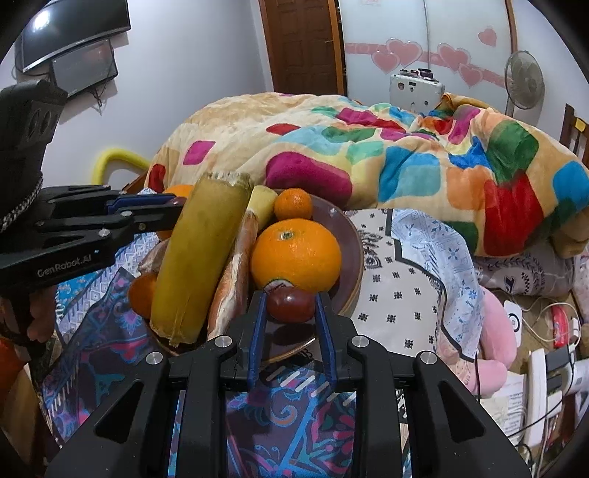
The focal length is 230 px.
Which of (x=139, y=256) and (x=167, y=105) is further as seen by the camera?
(x=167, y=105)

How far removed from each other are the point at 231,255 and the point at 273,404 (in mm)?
97

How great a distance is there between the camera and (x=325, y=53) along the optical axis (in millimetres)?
1743

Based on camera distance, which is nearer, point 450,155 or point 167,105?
point 450,155

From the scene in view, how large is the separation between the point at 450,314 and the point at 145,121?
1.68m

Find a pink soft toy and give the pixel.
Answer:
[496, 341]

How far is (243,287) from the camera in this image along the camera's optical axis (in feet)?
0.42

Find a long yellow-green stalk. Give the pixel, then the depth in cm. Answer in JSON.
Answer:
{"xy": [198, 254], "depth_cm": 11.7}

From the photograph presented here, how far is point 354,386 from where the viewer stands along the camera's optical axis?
0.206 ft

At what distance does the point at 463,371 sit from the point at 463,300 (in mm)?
104

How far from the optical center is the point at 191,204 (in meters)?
0.12

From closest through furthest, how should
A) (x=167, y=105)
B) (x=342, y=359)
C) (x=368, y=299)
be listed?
1. (x=342, y=359)
2. (x=368, y=299)
3. (x=167, y=105)

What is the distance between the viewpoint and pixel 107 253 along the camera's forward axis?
0.278ft

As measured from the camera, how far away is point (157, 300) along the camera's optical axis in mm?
117

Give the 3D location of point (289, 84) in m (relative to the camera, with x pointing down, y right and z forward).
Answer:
(-1.847, 0.023, 2.176)

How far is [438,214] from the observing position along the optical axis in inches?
12.24

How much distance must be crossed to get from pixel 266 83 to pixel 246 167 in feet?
8.40

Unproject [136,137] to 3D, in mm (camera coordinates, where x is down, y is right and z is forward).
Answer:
(-670, -953, 1080)

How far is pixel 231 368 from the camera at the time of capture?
0.07m
